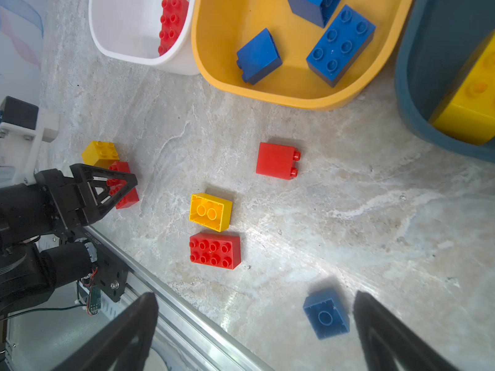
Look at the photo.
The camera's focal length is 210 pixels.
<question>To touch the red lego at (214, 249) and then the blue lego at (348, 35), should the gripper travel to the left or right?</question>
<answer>right</answer>
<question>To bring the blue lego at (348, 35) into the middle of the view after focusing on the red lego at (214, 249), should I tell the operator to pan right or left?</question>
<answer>right</answer>
